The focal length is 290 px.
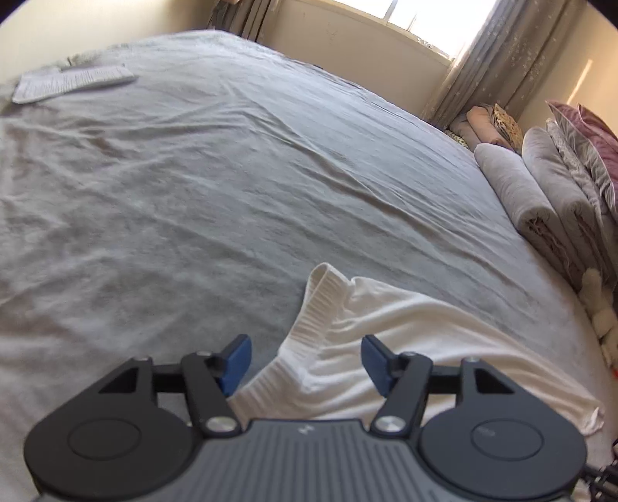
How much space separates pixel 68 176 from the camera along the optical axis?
0.203 m

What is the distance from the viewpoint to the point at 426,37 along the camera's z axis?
162.4 cm

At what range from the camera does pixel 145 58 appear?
1.701 feet

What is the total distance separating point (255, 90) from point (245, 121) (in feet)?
0.711

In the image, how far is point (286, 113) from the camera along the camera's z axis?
1.597ft

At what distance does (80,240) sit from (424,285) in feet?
1.090

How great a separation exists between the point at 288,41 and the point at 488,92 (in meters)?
1.658

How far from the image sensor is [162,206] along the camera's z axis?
0.228 m

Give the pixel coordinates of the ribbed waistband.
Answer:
(309, 316)

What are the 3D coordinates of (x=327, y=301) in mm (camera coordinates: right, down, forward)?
(16, 22, 212)

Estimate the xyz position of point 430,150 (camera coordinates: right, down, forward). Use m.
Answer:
(0.381, -0.370, 0.765)

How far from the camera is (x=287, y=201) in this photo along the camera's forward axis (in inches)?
11.78

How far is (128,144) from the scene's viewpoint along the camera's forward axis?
0.264 meters

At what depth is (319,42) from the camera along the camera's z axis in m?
1.760

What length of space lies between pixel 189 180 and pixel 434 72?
7.857 feet

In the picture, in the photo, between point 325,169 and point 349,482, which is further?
point 325,169

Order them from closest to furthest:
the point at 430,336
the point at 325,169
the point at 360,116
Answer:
the point at 430,336, the point at 325,169, the point at 360,116

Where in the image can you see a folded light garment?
[69, 83]

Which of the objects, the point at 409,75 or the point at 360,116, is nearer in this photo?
the point at 360,116
